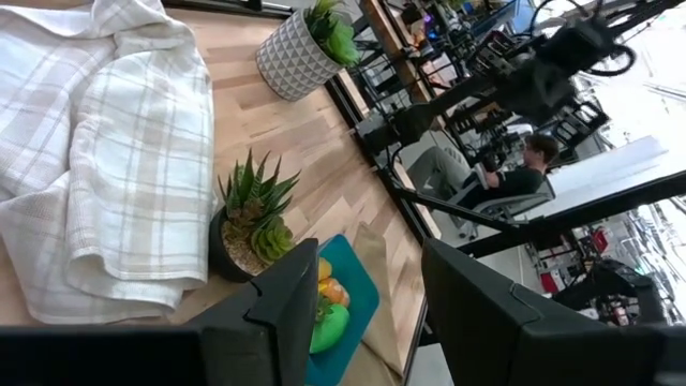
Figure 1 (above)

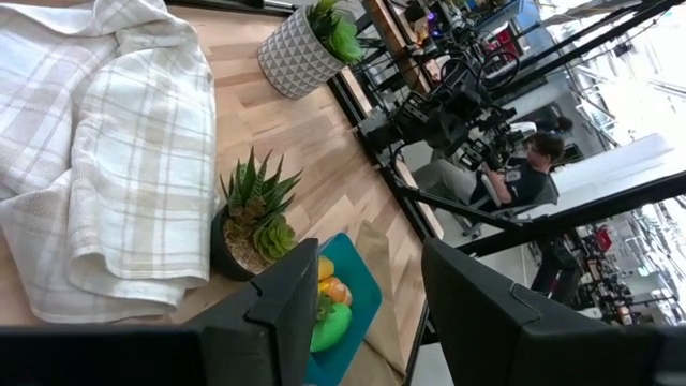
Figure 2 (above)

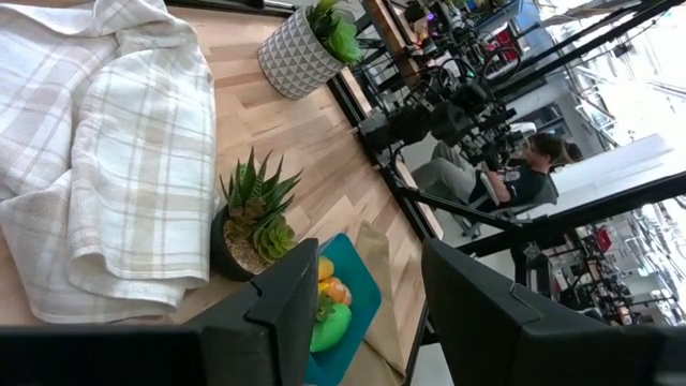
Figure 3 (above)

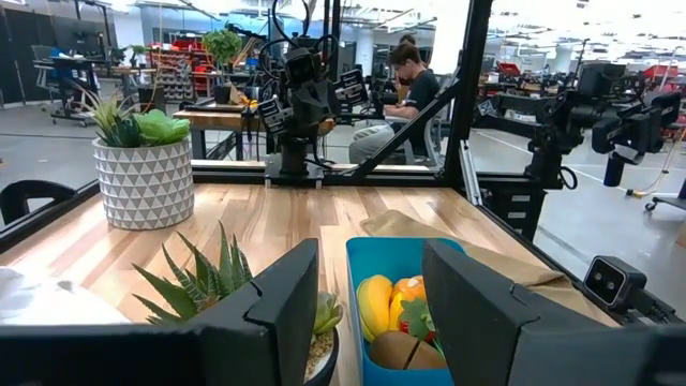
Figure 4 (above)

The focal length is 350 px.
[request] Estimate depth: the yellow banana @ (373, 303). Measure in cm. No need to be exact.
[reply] about 34 centimetres
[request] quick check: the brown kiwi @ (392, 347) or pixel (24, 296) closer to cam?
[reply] the brown kiwi @ (392, 347)
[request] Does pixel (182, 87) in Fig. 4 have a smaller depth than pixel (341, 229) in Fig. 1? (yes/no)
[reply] no
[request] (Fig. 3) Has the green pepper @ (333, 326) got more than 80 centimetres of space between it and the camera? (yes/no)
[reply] no
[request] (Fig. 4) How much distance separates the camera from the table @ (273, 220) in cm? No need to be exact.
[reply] about 58 centimetres
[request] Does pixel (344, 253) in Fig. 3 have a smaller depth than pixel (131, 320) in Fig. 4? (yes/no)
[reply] no
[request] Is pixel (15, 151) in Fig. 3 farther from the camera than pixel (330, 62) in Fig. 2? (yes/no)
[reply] no
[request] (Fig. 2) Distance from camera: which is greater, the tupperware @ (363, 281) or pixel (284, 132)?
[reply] pixel (284, 132)
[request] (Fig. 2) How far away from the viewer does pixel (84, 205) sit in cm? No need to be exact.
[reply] about 28 centimetres
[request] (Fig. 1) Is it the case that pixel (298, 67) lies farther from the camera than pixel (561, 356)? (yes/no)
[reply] yes
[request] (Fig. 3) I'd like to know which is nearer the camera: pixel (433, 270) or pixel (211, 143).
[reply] pixel (433, 270)
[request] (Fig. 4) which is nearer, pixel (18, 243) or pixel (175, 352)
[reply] pixel (175, 352)
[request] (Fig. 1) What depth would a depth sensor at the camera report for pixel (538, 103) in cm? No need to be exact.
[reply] about 45 centimetres
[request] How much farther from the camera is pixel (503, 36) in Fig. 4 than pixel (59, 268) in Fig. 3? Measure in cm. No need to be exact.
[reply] 411 centimetres
